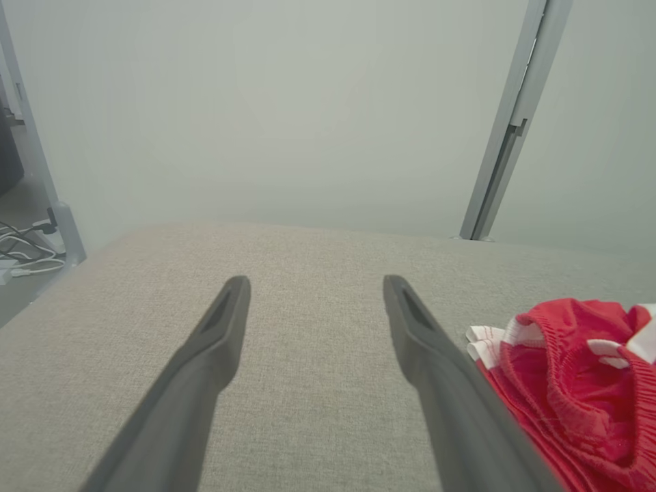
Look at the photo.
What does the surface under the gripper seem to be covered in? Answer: Woven grey-beige fabric
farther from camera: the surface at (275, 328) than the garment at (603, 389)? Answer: yes
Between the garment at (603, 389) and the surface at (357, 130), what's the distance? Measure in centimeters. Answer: I'd say 47.6 cm.
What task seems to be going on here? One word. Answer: Folding
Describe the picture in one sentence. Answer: Two dark gripper fingers point over a grey-beige fabric-covered surface with a crumpled red and white garment at the right, pale panels behind, and some cables at the left.
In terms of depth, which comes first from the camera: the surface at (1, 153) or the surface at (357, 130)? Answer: The surface at (357, 130) is closer.
